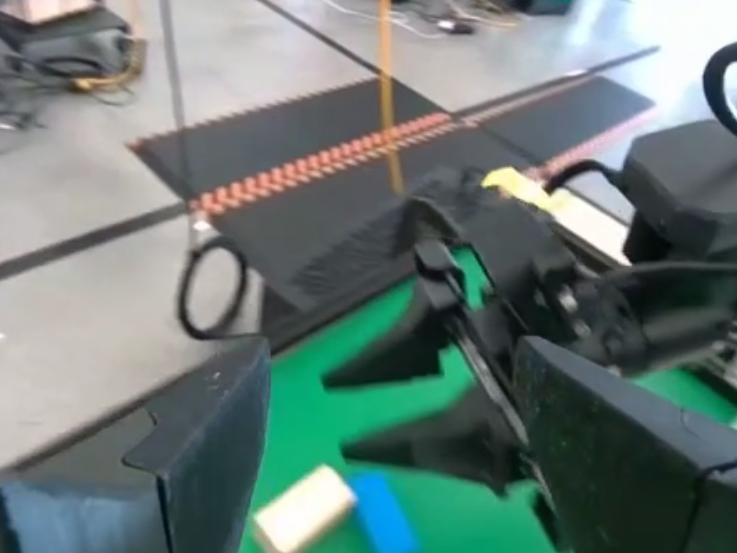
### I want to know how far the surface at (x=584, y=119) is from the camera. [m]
3.029

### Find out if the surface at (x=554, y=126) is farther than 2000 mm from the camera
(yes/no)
Yes.

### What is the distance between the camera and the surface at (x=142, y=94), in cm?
235.8

